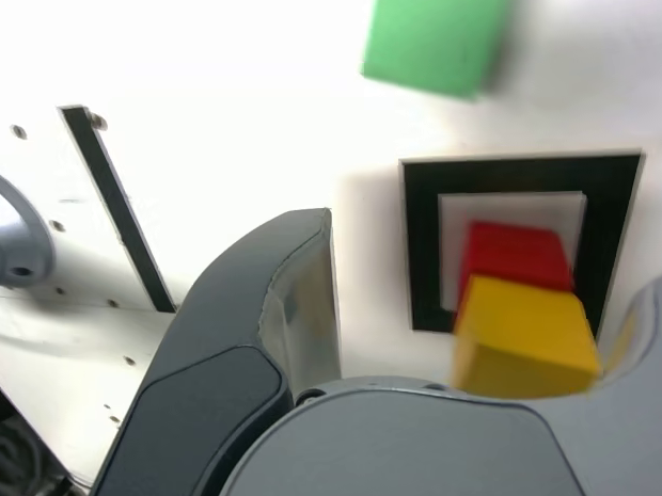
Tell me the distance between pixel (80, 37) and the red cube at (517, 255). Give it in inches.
approx 9.3 inches

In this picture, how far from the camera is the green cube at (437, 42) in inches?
That's 5.2 inches.

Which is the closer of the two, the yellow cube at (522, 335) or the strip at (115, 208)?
I'd say the yellow cube.

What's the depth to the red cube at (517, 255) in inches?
I'd say 7.0 inches.

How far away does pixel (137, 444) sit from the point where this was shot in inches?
The camera is 2.4 inches from pixel (137, 444).

